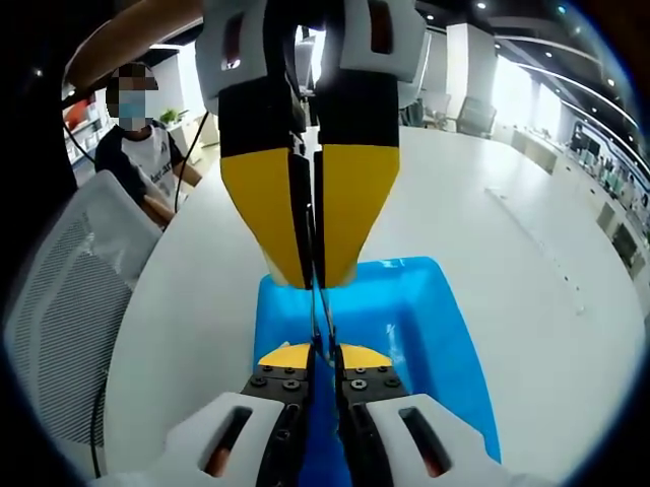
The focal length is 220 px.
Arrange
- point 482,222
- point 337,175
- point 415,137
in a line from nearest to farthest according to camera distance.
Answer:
point 337,175, point 482,222, point 415,137

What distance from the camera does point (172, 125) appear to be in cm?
238.4

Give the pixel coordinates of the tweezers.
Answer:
[318,309]

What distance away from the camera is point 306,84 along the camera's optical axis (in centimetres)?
62.7

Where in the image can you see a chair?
(61, 295)

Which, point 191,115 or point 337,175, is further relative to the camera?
point 191,115

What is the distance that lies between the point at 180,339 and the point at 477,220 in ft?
1.259

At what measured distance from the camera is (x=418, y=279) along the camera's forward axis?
0.474 ft

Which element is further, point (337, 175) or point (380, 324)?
point (380, 324)

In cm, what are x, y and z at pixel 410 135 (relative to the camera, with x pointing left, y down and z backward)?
(-25.3, -34.4, -55.5)

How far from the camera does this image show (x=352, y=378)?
0.072 metres

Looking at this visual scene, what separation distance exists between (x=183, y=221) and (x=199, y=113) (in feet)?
13.674

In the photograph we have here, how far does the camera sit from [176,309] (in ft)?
0.566

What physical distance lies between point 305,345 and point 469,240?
9.06 inches

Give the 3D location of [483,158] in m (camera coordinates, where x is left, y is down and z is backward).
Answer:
(-0.442, -0.253, -0.450)

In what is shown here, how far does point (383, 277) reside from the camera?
0.143m

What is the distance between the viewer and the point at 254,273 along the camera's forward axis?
206mm

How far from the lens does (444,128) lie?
88.49 inches

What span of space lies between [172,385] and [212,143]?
427.5cm
